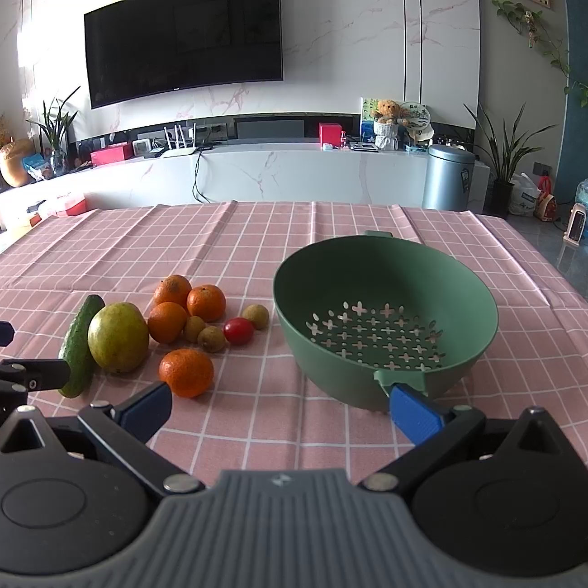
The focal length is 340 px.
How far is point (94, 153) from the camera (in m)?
1.773
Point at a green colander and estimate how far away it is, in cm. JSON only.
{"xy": [373, 311], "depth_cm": 36.8}
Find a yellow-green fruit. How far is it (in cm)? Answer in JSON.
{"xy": [117, 329], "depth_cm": 27.8}
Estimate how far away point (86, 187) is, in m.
1.763
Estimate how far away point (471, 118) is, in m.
1.603
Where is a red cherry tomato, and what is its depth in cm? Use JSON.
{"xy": [238, 329], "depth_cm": 32.5}
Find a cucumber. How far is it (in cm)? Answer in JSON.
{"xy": [74, 348], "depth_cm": 28.5}
